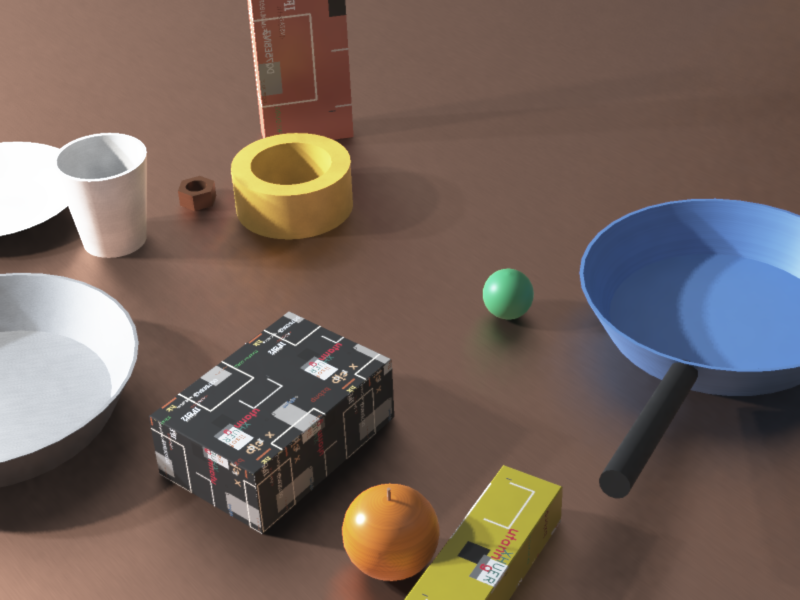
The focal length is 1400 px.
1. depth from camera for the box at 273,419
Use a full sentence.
The camera is separated from the box at 273,419 by 3.3 ft.
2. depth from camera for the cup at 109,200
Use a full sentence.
The camera is separated from the cup at 109,200 by 4.0 ft.
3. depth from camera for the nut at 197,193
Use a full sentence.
The camera is separated from the nut at 197,193 by 4.4 ft.
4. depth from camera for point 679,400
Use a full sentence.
The camera is separated from point 679,400 by 3.4 ft.
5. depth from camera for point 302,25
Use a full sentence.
The camera is separated from point 302,25 by 4.4 ft.
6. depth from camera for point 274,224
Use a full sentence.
The camera is separated from point 274,224 by 4.2 ft.
